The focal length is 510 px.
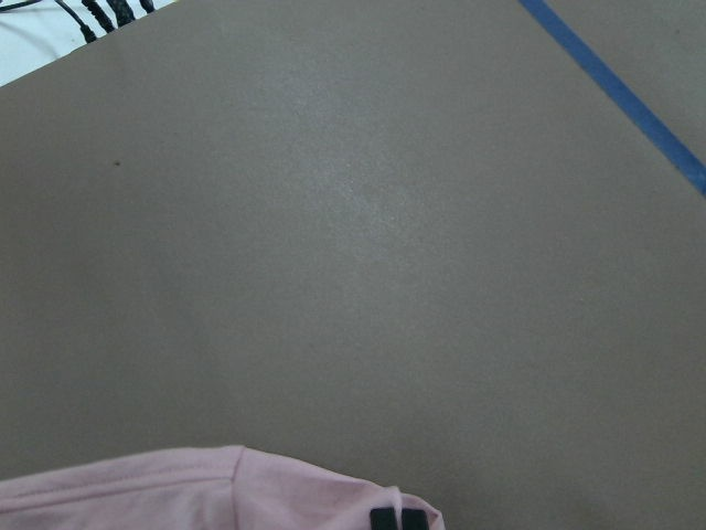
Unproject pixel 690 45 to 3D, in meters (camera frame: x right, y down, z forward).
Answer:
(0.160, -0.104, 0.242)

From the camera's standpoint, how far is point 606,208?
0.21 m

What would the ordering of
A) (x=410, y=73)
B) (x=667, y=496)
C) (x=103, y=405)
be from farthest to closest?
(x=410, y=73)
(x=103, y=405)
(x=667, y=496)

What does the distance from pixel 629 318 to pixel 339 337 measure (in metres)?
0.11

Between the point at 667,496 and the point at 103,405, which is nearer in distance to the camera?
the point at 667,496

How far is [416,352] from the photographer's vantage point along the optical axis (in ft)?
0.65

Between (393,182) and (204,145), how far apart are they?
91 millimetres

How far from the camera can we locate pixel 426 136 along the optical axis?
0.768 ft

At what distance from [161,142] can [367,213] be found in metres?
0.11

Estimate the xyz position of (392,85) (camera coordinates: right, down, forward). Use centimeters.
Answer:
(1.8, -8.6, 24.6)

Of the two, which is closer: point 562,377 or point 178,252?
point 562,377

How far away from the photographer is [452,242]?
21.4cm

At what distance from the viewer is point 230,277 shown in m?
0.21

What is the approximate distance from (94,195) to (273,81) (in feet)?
0.33

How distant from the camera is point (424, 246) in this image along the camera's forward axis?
21.4 cm

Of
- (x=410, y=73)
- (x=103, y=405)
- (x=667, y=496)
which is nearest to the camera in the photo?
(x=667, y=496)

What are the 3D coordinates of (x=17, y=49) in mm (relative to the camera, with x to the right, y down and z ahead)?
(-263, -167, 396)

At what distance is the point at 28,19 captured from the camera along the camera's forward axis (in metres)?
0.41

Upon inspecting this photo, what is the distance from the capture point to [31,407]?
0.657 feet

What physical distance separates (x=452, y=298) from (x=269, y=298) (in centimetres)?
7.5

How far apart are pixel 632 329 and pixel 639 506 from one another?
0.06 metres

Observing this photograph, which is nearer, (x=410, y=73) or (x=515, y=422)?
(x=515, y=422)

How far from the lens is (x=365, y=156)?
0.23m
